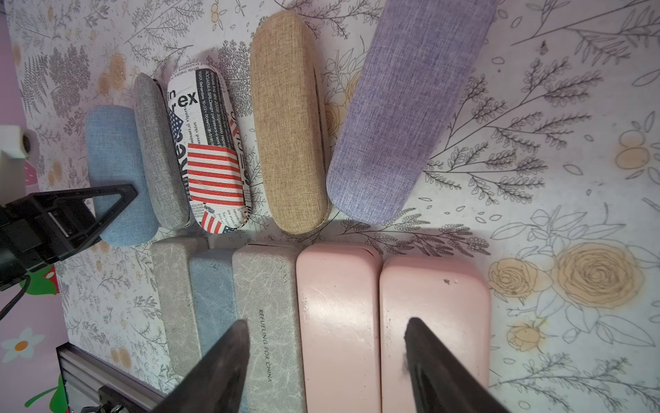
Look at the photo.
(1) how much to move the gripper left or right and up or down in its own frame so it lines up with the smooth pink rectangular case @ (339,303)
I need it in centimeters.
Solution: It's 1.0 centimeters right and 6.2 centimeters down.
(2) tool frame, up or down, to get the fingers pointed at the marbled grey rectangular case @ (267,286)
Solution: You'd move down.
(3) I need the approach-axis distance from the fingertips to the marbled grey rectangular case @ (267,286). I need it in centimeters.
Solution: 9.2 centimeters from the fingertips.
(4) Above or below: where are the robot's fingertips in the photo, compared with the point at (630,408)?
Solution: The robot's fingertips appear above the point at (630,408) in the photo.
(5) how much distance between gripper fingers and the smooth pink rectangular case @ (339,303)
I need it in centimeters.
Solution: Looks like 9.5 centimeters.
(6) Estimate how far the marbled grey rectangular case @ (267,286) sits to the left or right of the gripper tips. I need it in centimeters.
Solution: Close to 5.4 centimeters left.
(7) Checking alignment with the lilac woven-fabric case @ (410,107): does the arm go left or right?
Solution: It's right for the lilac woven-fabric case @ (410,107).
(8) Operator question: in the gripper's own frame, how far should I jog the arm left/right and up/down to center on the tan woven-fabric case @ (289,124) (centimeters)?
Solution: Go 3.1 centimeters left and 5.9 centimeters up.
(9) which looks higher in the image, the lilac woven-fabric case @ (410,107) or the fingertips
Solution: In the image, the lilac woven-fabric case @ (410,107) appears higher than the fingertips.
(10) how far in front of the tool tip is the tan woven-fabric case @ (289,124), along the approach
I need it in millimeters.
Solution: Around 125 millimeters to go.
